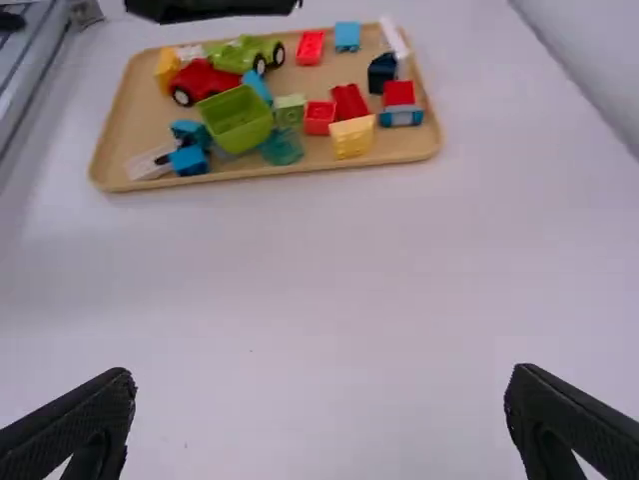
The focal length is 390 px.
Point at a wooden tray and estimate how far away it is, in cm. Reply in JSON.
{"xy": [138, 105], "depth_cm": 49.3}
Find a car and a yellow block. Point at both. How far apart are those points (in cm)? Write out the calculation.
Car: at (245, 54), depth ≈ 47.5 cm
Yellow block: at (351, 135), depth ≈ 39.1 cm
Gap across the image ≈ 17.4 cm
Depth gap = 47.5 - 39.1 = 8.4 cm
Total distance = sqrt(gap across the image^2 + depth gap^2) = sqrt(17.4^2 + 8.4^2) = 19.3 cm
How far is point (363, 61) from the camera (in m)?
0.509
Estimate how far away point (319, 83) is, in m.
0.489
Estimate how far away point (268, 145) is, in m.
0.413
